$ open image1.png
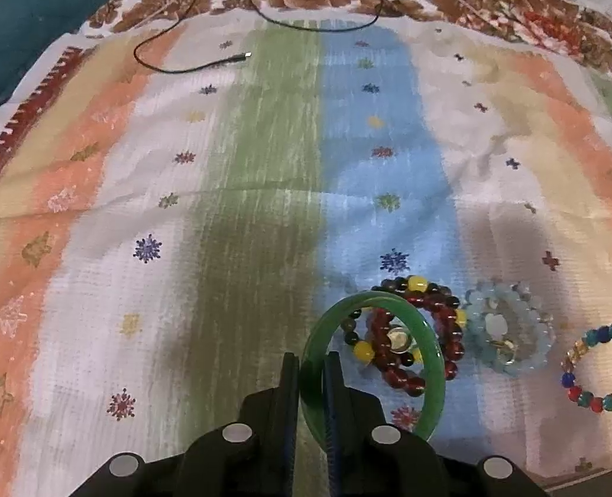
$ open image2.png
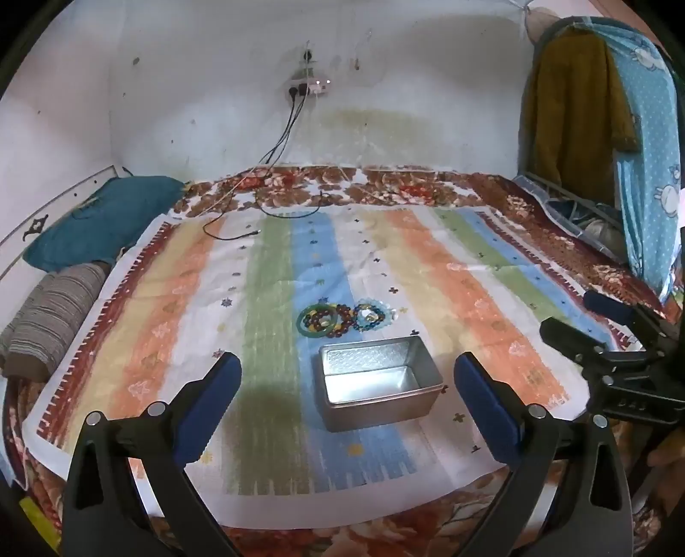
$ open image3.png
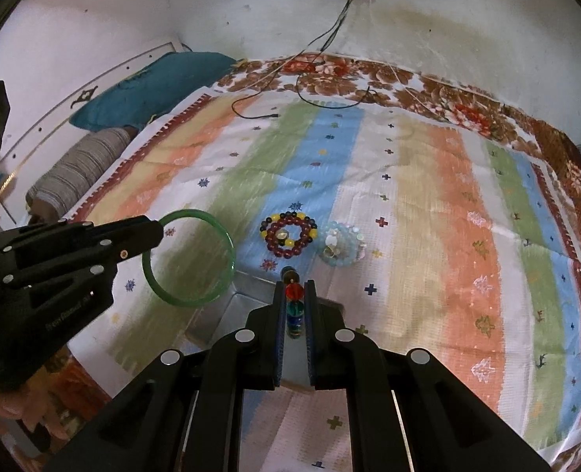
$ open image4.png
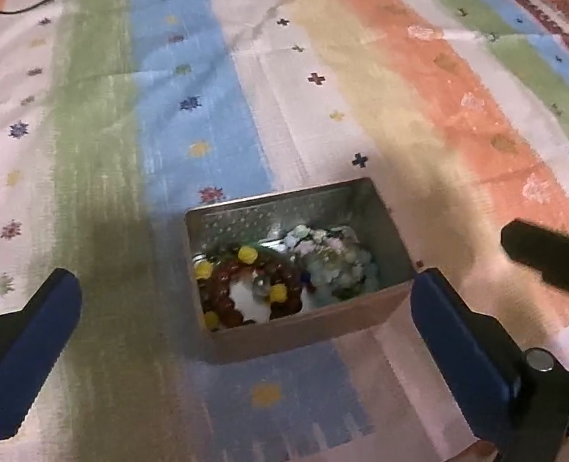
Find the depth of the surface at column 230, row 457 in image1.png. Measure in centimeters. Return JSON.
{"answer_cm": 6.5}
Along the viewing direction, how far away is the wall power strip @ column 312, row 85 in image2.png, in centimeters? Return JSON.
{"answer_cm": 80.7}
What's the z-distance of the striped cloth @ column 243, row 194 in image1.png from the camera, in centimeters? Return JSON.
{"answer_cm": 29.4}
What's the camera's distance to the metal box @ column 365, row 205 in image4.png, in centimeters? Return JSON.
{"answer_cm": 30.5}
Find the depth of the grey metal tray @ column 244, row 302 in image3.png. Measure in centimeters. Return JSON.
{"answer_cm": 29.1}
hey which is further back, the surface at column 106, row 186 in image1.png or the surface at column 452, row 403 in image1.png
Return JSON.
{"answer": "surface at column 106, row 186 in image1.png"}
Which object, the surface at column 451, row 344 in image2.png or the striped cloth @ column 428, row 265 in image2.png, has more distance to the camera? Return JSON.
{"answer": "striped cloth @ column 428, row 265 in image2.png"}
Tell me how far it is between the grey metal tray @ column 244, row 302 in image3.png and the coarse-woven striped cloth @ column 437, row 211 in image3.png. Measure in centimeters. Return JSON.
{"answer_cm": 34.3}
